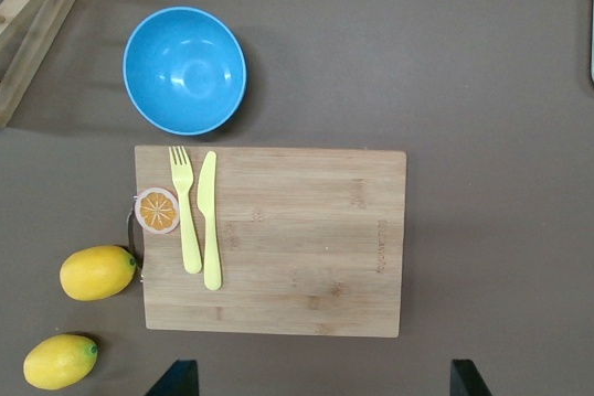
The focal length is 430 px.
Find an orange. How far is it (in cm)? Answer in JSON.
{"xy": [156, 203], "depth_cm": 52.2}
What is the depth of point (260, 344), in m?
0.57
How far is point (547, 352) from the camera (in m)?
0.56
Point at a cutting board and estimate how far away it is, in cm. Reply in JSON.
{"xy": [310, 218], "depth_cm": 52.4}
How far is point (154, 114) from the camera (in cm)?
48.0
